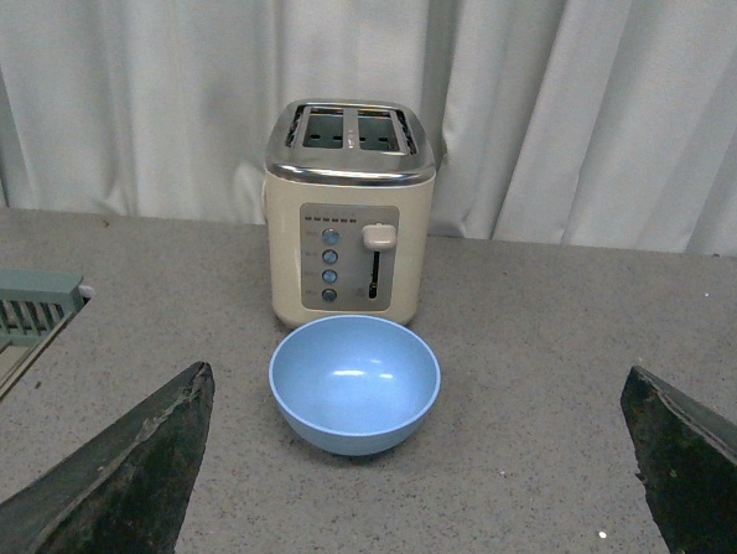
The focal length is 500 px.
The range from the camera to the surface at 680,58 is 58.3 cm.
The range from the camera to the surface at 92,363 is 46.1 cm.
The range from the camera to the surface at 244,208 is 72.3 cm.
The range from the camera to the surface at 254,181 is 70.2 cm.
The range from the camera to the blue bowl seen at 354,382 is 44.8 cm.
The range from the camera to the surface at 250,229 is 71.2 cm.
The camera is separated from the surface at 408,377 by 43.0 cm.
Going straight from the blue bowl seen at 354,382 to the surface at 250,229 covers 34.8 cm.
